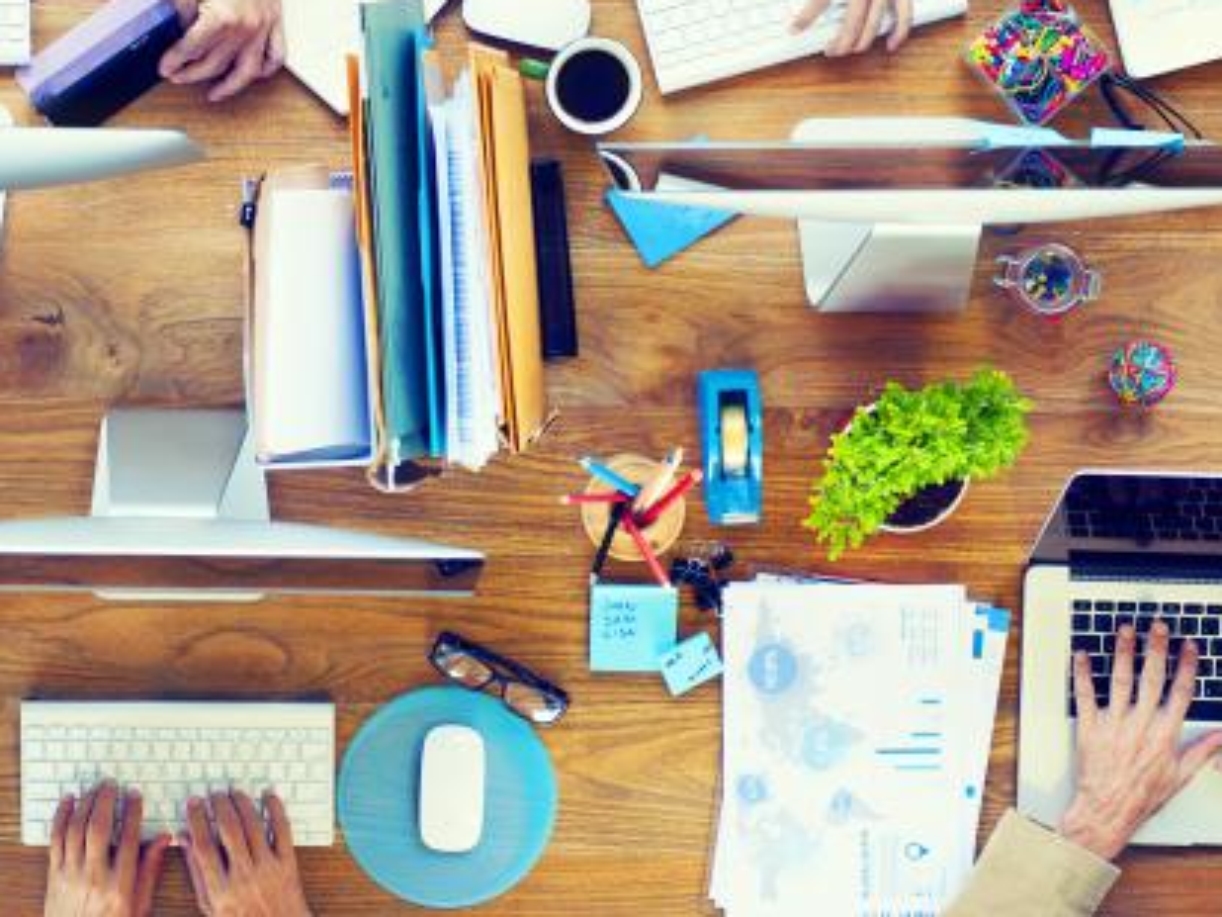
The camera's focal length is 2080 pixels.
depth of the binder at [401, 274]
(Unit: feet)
4.8
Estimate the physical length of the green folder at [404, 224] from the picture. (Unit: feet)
1.0
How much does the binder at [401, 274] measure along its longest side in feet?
1.1
